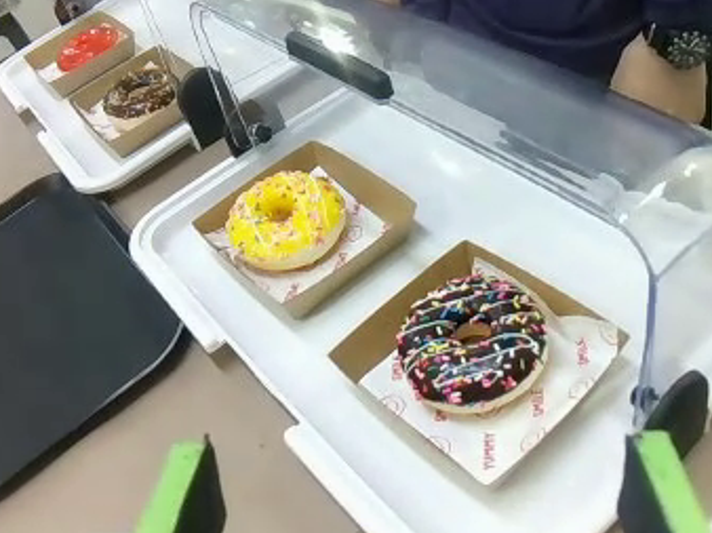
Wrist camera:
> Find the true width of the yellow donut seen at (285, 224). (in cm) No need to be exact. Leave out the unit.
9
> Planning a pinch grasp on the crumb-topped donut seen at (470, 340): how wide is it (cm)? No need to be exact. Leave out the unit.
9
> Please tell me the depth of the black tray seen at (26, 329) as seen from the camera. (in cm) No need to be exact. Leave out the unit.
62
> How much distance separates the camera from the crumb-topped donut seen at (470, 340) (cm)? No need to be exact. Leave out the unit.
46
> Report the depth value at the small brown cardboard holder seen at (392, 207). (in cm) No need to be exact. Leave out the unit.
57
